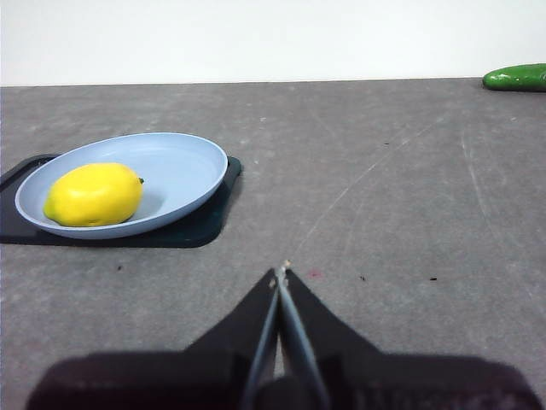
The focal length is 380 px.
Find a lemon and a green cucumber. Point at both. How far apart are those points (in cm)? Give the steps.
Lemon: pixel (92, 195), depth ≈ 31.2 cm
Green cucumber: pixel (516, 77), depth ≈ 60.5 cm
Gap in the image plane ≈ 55.6 cm
Depth gap = 60.5 − 31.2 = 29.3 cm
Distance = √(gap in the image plane² + depth gap²) = √(55.6² + 29.3²) = 62.8 cm
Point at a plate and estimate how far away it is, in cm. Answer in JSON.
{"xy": [180, 171], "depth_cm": 42.3}
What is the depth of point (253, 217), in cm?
36.5
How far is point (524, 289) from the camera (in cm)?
27.5
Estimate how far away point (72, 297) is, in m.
0.289
